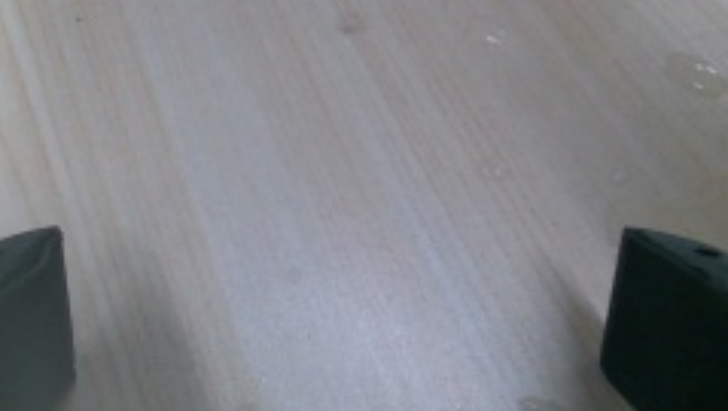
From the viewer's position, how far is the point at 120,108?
0.398 feet

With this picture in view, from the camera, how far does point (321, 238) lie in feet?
0.367

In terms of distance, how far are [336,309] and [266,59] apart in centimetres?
5.4

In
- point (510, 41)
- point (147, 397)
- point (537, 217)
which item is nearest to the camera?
point (147, 397)

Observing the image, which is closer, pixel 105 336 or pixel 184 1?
pixel 105 336

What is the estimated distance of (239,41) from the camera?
0.133m

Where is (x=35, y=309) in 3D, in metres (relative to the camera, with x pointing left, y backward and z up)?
(0.038, -0.071, -0.012)

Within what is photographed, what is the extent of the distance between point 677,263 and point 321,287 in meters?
0.051

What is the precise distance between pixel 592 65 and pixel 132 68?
9.1 centimetres

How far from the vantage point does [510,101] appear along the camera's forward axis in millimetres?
131

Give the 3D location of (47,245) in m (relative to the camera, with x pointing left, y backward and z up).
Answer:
(0.038, -0.076, -0.005)

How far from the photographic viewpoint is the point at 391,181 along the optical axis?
119 millimetres

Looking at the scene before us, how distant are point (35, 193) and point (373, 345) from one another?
64 mm

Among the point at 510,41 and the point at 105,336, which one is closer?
the point at 105,336

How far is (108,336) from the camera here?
99 millimetres

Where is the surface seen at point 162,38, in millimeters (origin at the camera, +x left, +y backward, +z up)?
(41, -131, 34)

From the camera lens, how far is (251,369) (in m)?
0.099

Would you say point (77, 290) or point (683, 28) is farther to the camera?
point (683, 28)

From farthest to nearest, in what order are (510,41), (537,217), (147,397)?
1. (510,41)
2. (537,217)
3. (147,397)

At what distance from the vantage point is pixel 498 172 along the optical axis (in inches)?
4.82

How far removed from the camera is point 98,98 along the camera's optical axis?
12.2 centimetres
